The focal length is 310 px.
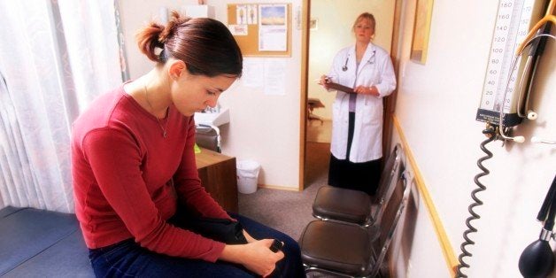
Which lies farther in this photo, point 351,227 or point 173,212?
point 351,227

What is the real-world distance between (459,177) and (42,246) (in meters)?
1.71

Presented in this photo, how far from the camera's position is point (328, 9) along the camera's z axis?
13.2 ft

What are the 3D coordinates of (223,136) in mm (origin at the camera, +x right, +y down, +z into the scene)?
(-516, -21, 2902)

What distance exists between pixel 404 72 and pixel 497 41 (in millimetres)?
1714

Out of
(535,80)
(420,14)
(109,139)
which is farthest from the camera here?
(420,14)

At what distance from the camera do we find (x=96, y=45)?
1728 mm

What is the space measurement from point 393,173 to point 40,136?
1997mm

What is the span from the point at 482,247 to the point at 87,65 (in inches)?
76.5

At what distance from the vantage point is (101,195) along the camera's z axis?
93 cm

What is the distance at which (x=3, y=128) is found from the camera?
1645 mm

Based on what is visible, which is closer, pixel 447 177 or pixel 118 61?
pixel 447 177

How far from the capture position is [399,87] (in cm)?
239

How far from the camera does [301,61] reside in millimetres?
2506

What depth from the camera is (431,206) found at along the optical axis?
3.59ft

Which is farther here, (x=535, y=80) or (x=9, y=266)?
(x=9, y=266)

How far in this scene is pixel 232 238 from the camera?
1027 millimetres

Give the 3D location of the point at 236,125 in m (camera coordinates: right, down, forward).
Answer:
(-0.38, -0.13, 2.83)

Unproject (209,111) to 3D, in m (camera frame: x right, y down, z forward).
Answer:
(-0.61, -0.25, 2.74)

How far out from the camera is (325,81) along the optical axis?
2.28 meters

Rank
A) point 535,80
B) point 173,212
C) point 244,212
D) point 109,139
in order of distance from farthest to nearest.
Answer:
1. point 244,212
2. point 173,212
3. point 109,139
4. point 535,80

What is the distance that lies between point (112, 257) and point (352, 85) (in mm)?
1966

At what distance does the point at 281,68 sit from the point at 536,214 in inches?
86.7
